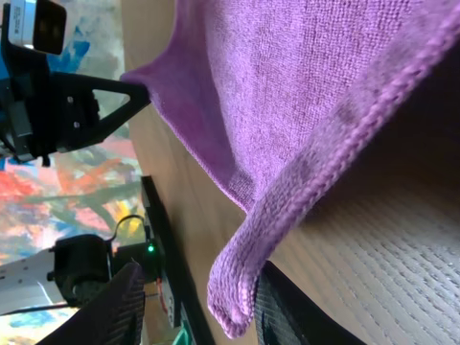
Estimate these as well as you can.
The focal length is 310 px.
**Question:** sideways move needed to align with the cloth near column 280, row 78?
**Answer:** For the cloth near column 280, row 78: 4.2 cm right.

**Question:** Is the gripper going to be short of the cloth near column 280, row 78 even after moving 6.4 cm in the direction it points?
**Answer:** Yes

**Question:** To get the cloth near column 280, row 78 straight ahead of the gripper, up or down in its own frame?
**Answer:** It's up.

